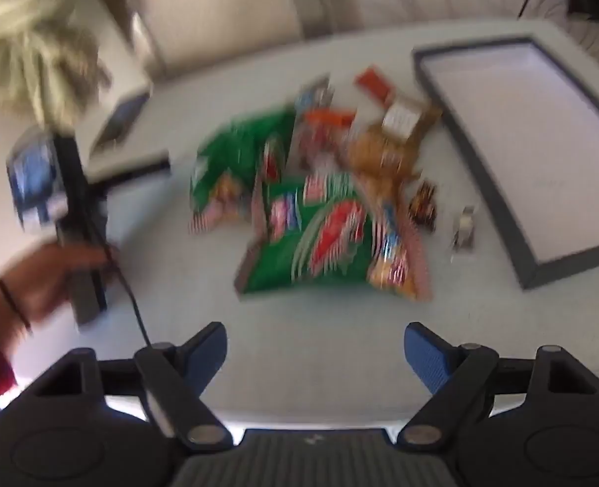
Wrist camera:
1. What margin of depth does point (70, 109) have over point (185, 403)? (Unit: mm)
421
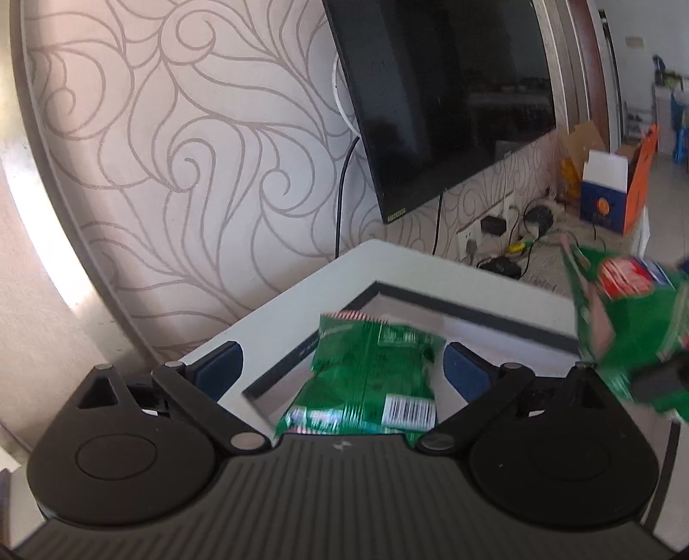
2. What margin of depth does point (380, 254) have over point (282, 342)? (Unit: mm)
120
